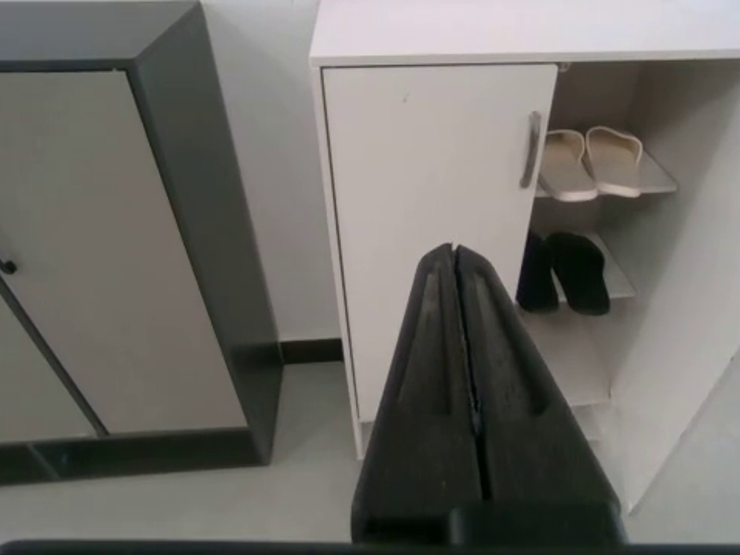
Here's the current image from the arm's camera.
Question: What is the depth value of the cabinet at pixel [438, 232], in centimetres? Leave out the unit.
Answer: 65.9

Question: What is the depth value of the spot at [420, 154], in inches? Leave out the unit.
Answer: 23.1

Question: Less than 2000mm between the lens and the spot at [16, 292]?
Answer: yep

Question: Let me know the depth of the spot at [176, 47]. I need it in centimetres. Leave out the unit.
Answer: 63.5

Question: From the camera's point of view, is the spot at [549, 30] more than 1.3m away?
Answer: nope

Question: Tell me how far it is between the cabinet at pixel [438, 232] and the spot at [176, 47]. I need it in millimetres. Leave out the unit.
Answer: 388

